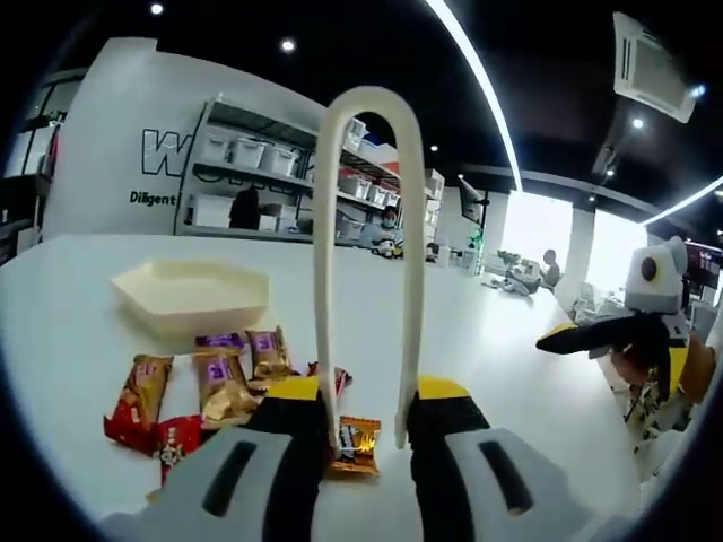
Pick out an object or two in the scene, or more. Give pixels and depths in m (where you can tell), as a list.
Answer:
- wrapped snack bars [193, 390]: 0.113 m
- white counter [68, 294]
- cream hexagonal container [190, 295]: 0.240 m
- small orange wrapped candy [357, 445]: 0.101 m

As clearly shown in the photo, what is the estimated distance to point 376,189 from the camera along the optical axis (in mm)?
2994

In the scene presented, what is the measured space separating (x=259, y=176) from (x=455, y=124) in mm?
3172

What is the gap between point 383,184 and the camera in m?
3.758

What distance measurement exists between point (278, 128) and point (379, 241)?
5.235 ft

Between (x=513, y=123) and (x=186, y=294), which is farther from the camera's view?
(x=513, y=123)

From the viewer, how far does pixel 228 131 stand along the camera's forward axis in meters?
1.849

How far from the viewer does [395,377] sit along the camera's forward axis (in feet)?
0.634

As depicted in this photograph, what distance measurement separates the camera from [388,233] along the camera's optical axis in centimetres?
247.9

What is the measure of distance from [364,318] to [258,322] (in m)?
0.151

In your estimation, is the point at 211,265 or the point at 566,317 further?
the point at 566,317

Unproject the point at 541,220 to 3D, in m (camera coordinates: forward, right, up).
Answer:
(4.178, 3.890, 1.130)

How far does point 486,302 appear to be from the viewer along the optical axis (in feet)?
1.910

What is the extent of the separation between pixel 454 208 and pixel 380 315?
5355mm

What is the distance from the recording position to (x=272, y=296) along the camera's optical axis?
0.337 metres

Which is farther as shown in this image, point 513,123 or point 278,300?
point 513,123

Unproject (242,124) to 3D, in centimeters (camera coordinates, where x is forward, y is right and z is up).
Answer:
(185.3, -126.2, 149.4)

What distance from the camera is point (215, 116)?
157.3 cm
